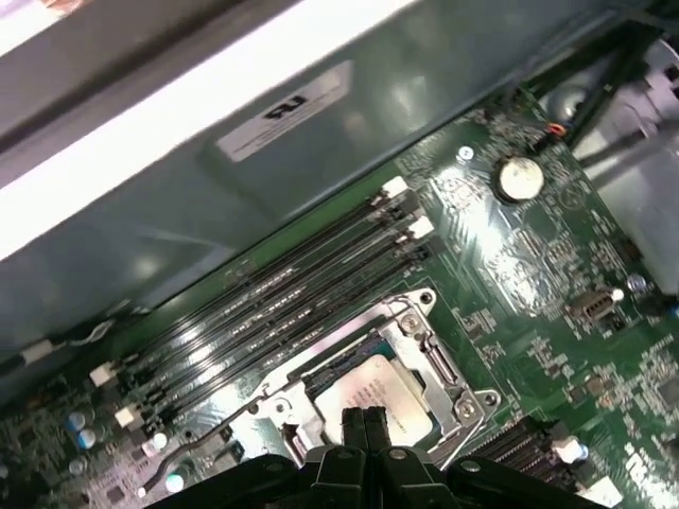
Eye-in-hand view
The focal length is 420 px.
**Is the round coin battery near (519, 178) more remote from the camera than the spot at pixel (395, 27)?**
yep

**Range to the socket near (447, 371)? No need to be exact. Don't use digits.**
nineteen centimetres

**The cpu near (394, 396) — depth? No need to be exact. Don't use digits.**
nineteen centimetres

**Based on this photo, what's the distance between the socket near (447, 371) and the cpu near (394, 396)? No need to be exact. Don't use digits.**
three centimetres

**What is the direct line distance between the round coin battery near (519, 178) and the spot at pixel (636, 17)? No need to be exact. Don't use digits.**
eight centimetres

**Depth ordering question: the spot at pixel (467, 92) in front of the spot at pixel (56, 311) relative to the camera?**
nope

